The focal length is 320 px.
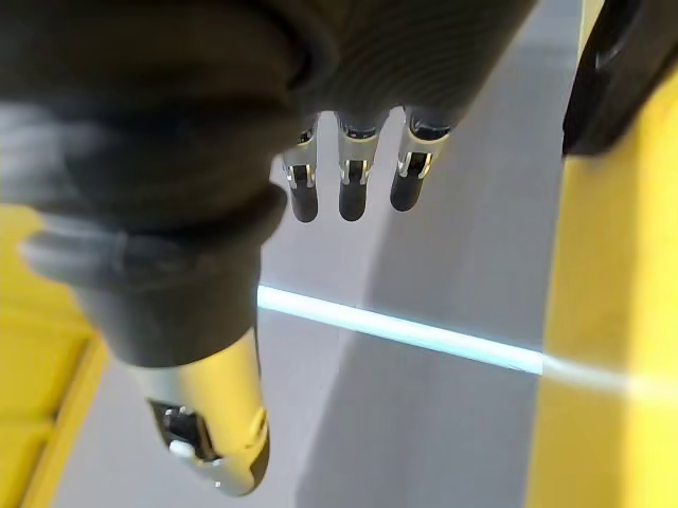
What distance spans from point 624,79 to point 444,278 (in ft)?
1.78

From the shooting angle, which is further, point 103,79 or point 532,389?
point 532,389

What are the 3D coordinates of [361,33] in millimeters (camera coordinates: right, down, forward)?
(5, -38, 53)

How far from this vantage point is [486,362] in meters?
0.64

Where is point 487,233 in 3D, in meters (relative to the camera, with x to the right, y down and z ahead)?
(0.362, -0.073, 0.727)

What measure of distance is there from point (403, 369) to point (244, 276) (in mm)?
687

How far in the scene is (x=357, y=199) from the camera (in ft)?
0.56

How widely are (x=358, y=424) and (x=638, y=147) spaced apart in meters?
0.64

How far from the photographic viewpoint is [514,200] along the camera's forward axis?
2.404ft

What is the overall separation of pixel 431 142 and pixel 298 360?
2.343 feet

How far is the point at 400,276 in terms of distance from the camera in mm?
760

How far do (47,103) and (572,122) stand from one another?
1.195 ft

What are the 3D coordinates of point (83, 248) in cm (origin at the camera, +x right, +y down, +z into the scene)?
(-3.9, -0.3, 5.1)

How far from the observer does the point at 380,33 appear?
5.2 centimetres

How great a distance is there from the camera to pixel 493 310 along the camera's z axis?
0.67 meters

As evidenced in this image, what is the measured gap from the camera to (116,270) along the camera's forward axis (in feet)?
0.17

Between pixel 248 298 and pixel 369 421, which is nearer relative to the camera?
pixel 248 298

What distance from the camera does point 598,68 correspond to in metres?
0.22

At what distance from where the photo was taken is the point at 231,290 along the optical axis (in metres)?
0.06

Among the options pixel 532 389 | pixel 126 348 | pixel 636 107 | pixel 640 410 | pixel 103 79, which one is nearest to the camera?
pixel 103 79

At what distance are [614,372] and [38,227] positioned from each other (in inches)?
11.80

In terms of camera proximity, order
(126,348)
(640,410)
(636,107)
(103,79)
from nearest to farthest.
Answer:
(103,79)
(126,348)
(640,410)
(636,107)

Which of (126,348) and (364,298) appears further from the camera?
(364,298)
